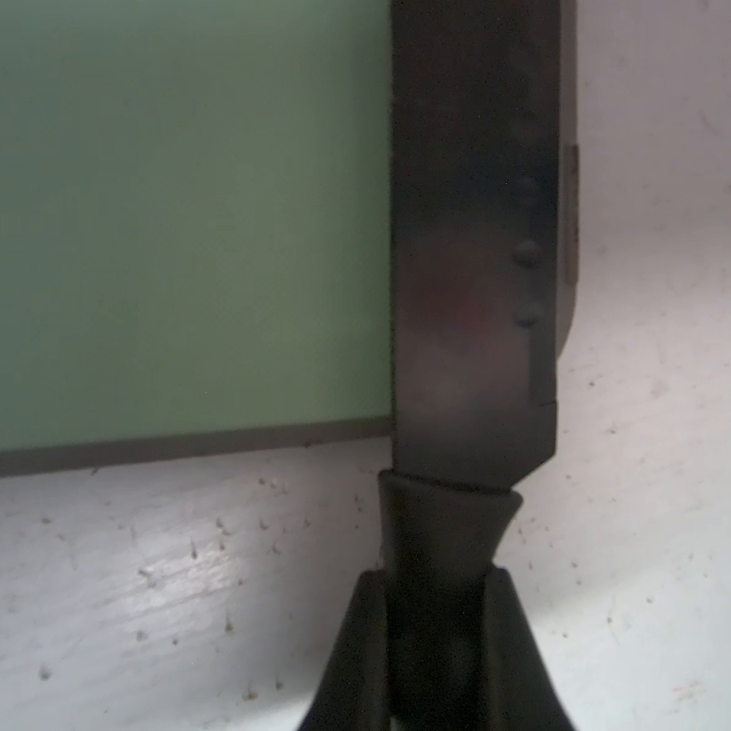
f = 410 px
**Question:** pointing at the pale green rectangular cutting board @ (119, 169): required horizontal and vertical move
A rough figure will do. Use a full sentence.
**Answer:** To face the pale green rectangular cutting board @ (119, 169) head-on, the hand should translate 59 millimeters left and 84 millimeters up.

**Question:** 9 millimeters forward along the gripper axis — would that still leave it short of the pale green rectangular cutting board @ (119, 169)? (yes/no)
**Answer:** yes

